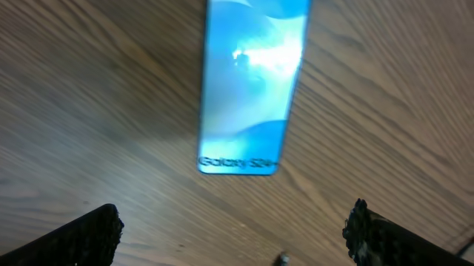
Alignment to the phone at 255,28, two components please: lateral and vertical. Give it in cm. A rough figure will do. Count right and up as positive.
+1, +6
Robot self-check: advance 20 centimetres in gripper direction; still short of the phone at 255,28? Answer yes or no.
no
